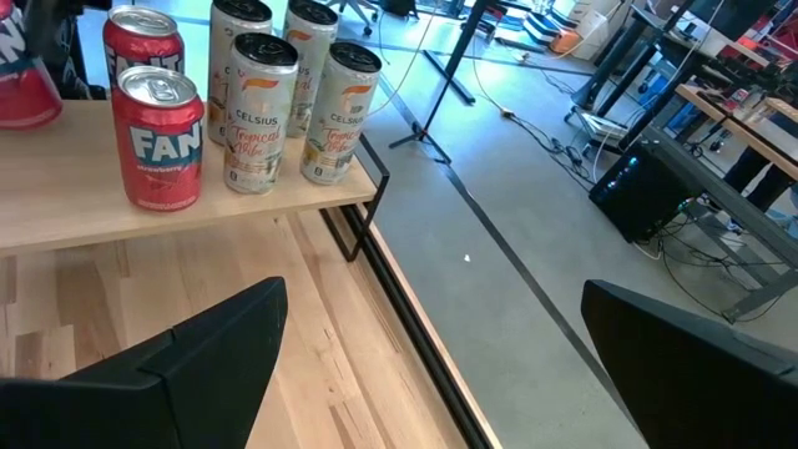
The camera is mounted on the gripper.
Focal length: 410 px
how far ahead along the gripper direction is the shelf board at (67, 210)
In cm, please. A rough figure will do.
24
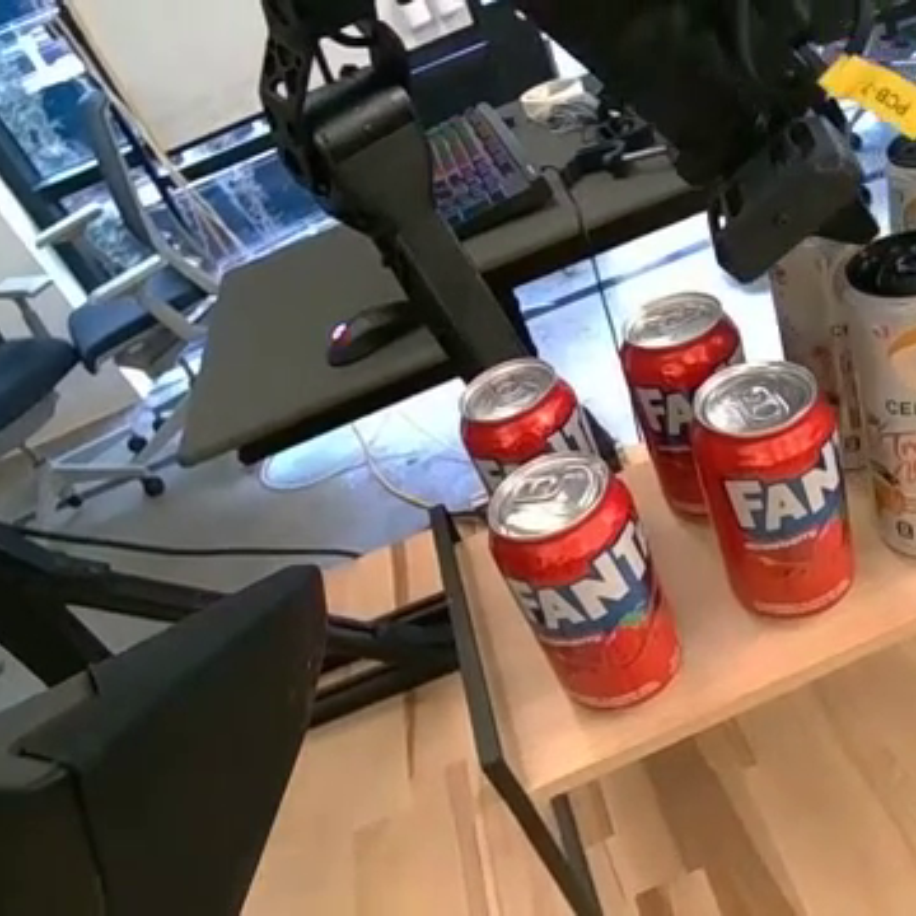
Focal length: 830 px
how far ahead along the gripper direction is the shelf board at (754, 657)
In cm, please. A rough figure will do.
25
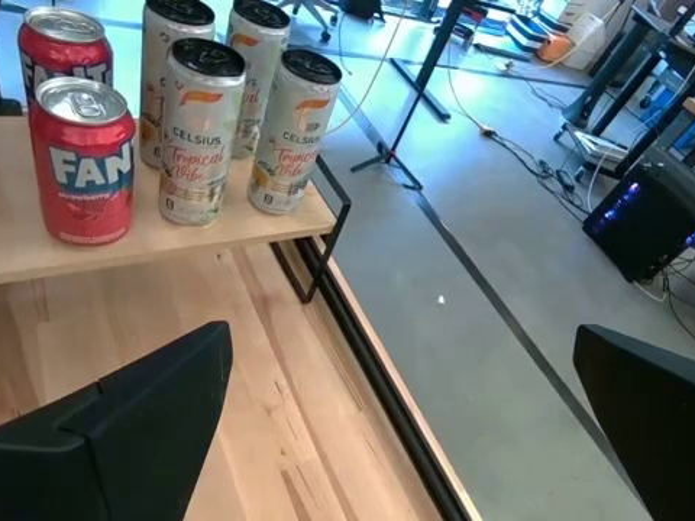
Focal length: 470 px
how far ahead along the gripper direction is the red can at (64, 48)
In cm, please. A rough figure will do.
30
